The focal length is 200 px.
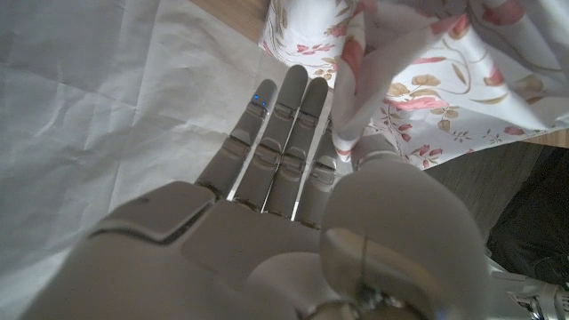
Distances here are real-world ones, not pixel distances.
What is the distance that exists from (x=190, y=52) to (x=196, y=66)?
0.029m

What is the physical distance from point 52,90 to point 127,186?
201 millimetres

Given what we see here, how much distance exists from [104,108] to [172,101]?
0.408 feet

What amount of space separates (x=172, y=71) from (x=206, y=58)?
82 mm

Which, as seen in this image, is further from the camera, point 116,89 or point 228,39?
point 228,39

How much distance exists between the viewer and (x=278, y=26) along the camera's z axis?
0.262 meters

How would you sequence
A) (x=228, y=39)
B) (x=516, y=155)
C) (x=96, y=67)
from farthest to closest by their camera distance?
(x=516, y=155) → (x=228, y=39) → (x=96, y=67)

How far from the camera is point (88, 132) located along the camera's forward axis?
0.399m

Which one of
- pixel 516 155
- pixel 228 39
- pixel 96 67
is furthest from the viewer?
pixel 516 155

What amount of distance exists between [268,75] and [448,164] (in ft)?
5.453

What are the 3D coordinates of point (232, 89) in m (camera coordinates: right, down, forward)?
(-0.143, -0.184, 0.506)

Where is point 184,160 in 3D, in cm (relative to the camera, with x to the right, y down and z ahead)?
(-24.3, -1.4, 46.3)

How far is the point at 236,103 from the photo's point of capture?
0.514 meters

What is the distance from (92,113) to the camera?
396mm

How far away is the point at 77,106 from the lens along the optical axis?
38.5cm

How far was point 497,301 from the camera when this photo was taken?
0.911ft

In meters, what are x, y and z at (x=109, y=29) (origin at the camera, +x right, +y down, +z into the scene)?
(-0.347, -0.247, 0.385)

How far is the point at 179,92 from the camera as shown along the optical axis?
1.484 ft

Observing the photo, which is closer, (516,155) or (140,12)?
(140,12)

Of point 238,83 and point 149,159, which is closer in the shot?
point 149,159

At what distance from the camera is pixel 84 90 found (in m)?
0.385

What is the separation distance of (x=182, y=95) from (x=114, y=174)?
211 mm

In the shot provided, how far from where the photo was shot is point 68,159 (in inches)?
15.44
